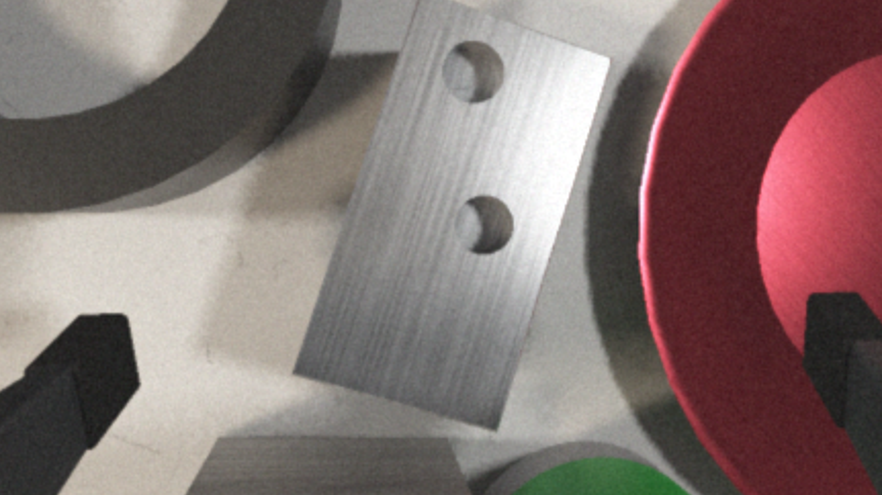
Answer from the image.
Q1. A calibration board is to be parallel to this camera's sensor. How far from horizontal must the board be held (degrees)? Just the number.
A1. 6

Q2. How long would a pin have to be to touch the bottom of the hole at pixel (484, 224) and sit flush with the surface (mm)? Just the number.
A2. 11

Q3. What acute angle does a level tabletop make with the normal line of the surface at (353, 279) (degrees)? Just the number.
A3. 90

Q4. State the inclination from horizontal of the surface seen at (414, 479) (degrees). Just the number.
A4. 90

